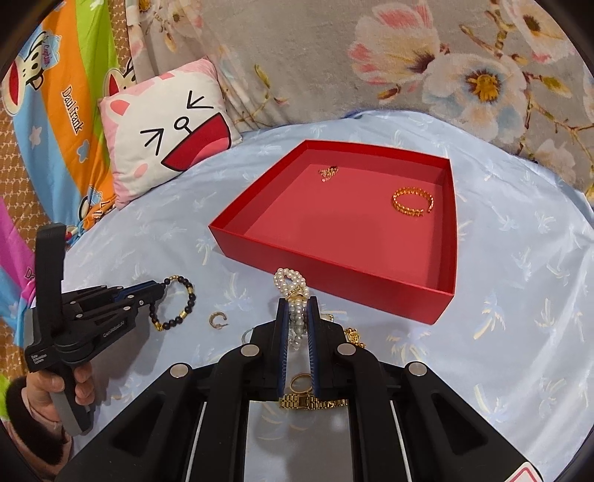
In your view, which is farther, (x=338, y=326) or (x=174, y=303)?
(x=174, y=303)

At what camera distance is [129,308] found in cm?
15.7

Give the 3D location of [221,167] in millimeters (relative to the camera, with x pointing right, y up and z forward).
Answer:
(-163, 173, 444)

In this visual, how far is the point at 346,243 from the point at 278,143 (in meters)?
0.303

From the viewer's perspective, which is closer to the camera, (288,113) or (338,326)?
(338,326)

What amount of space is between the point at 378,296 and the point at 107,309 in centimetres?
23.1

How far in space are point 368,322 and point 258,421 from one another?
123mm

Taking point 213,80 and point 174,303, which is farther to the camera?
point 213,80

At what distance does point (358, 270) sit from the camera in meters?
0.165

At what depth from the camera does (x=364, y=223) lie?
0.882ft

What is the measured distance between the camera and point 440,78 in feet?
0.863

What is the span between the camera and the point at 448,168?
0.257 meters

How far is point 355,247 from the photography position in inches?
9.64

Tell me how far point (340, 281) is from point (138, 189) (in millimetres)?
522

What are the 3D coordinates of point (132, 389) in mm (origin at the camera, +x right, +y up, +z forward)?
(-168, -142, 155)

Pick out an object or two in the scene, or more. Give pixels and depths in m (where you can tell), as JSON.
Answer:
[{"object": "floral blanket", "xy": [408, 56]}, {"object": "small gold charm", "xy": [329, 172], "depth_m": 0.358}, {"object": "pearl bracelet", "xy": [291, 280]}, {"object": "gold watch", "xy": [316, 402]}, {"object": "red tray", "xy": [334, 267], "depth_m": 0.176}, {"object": "gold bangle", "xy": [412, 202]}]

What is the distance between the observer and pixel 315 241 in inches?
10.28

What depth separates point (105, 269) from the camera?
0.292 metres
